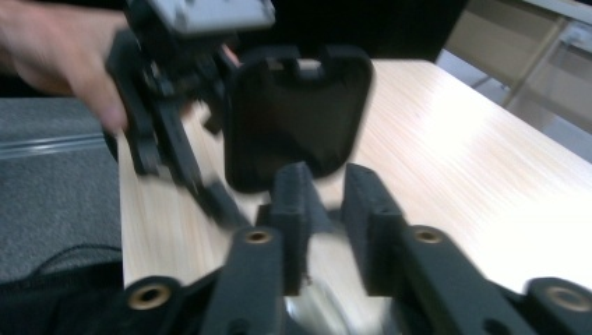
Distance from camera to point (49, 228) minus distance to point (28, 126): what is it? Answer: -11.2 in
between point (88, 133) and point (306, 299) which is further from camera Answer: point (88, 133)
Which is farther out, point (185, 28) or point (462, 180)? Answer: point (462, 180)
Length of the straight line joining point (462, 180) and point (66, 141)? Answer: 51.7 in
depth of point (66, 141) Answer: 44.4 in
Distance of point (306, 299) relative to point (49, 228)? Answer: 38.5 in
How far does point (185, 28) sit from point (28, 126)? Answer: 55.1 in
